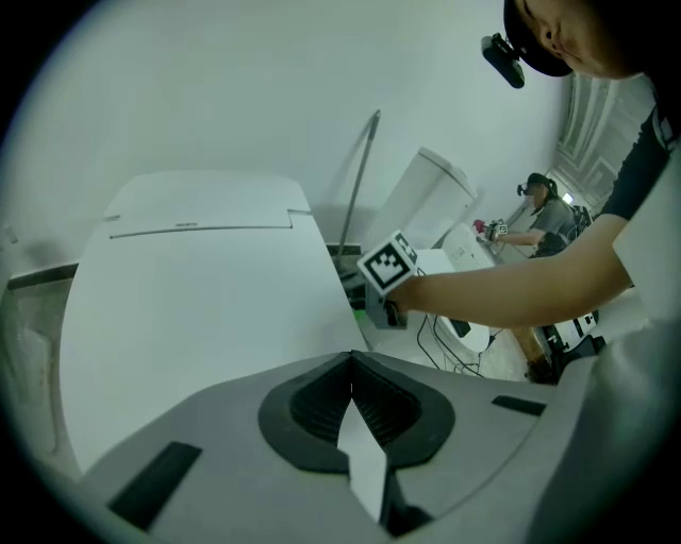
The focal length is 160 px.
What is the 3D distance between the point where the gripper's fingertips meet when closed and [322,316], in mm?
100

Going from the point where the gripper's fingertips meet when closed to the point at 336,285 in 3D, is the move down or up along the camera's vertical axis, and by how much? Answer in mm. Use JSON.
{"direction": "up", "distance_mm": 33}

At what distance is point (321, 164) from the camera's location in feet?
1.811

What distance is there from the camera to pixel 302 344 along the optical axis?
172 millimetres

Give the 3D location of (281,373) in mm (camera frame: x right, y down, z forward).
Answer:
(-34, 54, 74)

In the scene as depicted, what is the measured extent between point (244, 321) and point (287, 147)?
573 mm

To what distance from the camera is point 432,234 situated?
62.2 cm

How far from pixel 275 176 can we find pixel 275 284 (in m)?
0.295

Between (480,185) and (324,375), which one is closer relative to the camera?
(324,375)

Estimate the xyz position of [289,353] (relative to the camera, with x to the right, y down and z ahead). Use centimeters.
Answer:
(-6.0, 9.0, 16.1)

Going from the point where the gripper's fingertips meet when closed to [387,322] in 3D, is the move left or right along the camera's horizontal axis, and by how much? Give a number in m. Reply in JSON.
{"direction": "right", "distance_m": 0.071}

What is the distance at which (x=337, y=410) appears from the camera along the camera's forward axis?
84 millimetres

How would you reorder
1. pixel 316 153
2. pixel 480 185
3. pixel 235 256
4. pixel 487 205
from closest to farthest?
pixel 235 256 → pixel 316 153 → pixel 480 185 → pixel 487 205

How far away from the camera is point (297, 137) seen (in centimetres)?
43.7

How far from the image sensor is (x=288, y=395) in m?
0.055

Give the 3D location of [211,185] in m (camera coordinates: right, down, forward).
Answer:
(-0.260, -0.170, 0.237)

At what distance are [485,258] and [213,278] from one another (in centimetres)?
156.4

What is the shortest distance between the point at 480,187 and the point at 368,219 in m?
1.114

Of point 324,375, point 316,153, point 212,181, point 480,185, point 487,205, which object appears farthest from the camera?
point 487,205

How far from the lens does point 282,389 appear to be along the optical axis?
0.059 meters

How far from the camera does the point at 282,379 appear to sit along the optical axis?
0.221ft

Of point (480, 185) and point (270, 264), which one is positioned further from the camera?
point (480, 185)

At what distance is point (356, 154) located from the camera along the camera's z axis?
56.8cm

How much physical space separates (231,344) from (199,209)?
0.735ft

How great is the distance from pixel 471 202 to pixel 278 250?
0.749 meters

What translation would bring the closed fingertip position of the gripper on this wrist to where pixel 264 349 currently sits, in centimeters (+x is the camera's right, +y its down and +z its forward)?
(-9.4, 2.9, 4.2)

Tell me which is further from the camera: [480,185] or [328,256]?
[480,185]
